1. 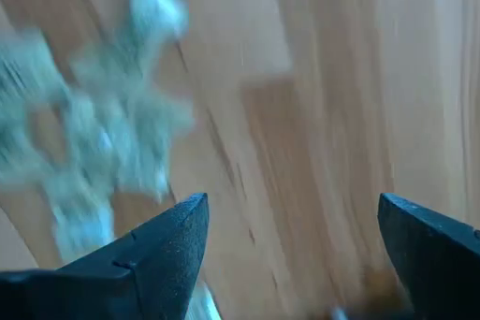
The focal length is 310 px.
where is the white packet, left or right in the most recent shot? left
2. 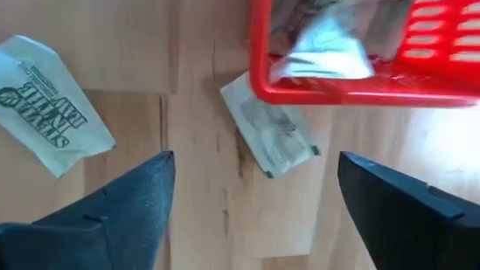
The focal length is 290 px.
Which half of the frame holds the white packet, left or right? left
